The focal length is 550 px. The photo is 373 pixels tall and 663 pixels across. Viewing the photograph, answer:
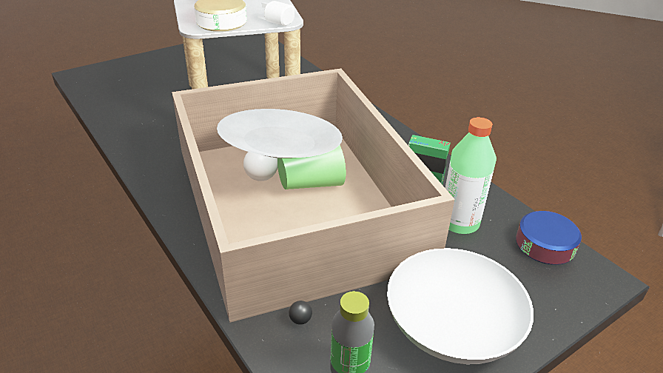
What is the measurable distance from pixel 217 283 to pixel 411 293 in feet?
0.841

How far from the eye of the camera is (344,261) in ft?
2.303

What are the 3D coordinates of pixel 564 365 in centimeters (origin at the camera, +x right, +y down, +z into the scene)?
(58.9, 45.2, 140.4)

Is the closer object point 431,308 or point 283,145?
point 431,308

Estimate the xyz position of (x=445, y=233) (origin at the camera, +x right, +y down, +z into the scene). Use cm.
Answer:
(15.3, 6.3, 74.1)

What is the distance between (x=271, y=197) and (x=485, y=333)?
1.266 ft

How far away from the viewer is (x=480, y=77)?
106.32 inches

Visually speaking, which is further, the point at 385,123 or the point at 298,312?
the point at 385,123

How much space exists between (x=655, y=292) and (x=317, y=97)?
1.231 metres

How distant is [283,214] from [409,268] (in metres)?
0.228

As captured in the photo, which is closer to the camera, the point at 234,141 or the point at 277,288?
the point at 277,288

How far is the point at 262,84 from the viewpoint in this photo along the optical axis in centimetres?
95.3

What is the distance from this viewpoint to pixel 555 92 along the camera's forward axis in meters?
2.590

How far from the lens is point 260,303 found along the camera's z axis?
692 millimetres

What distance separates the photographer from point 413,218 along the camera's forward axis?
0.701 metres

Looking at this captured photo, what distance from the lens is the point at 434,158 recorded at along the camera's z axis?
0.859m

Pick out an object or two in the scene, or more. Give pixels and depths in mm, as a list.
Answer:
- can (548, 237): 780 mm
- ball (260, 166): 885 mm
- cup (313, 170): 858 mm
- charger (277, 12): 921 mm

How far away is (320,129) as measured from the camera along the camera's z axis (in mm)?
906
